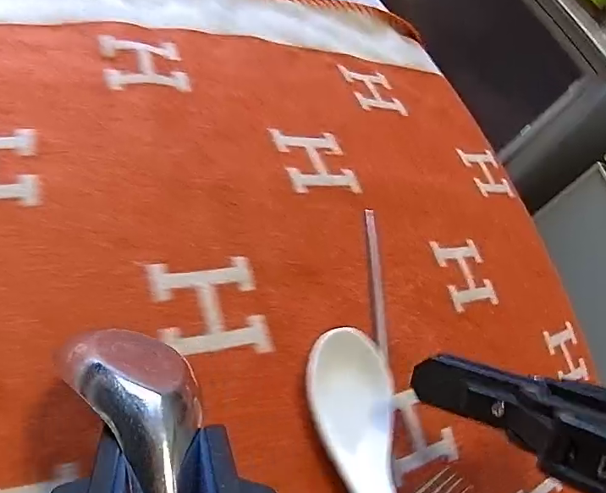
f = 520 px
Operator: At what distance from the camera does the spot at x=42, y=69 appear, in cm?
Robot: about 23.4 centimetres
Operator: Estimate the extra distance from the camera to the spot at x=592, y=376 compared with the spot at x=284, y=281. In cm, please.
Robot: about 11.2 centimetres
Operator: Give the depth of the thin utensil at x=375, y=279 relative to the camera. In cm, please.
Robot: about 26.7 centimetres
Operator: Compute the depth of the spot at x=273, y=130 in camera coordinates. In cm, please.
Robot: about 29.0 centimetres
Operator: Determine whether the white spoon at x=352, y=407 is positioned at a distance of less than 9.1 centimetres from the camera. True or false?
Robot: false
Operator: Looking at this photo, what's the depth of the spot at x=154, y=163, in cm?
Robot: about 23.4 centimetres
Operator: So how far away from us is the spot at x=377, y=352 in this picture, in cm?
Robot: about 23.0 centimetres
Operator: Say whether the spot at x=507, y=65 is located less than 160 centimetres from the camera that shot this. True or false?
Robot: true
